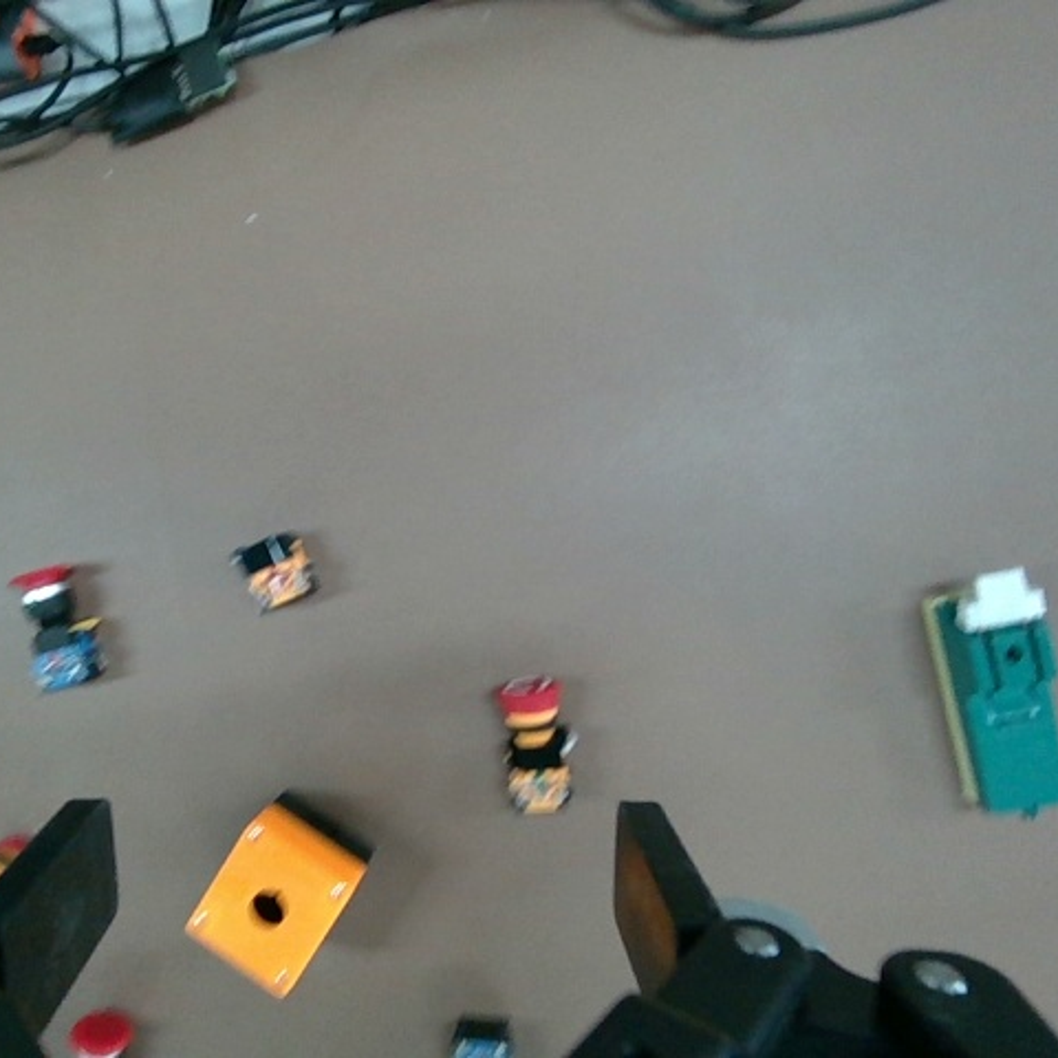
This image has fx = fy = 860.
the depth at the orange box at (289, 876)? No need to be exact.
Approx. 49 cm
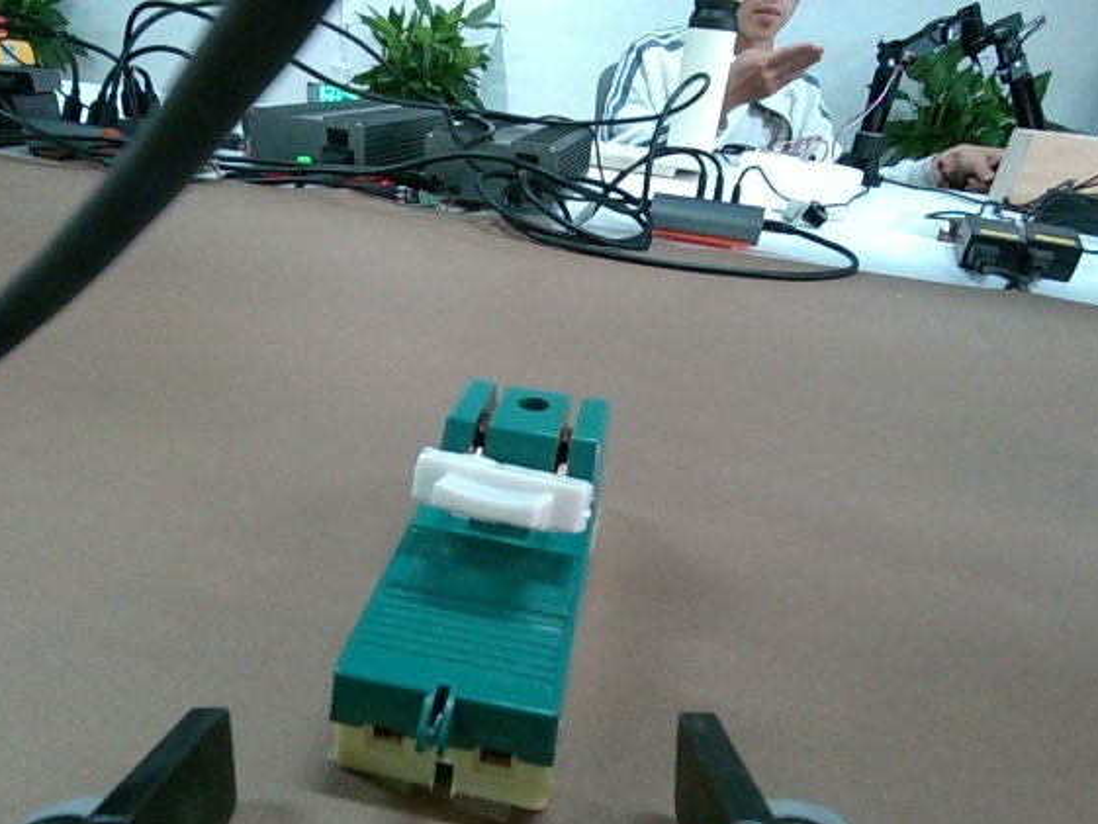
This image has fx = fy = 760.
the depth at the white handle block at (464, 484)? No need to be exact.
Approx. 16 cm
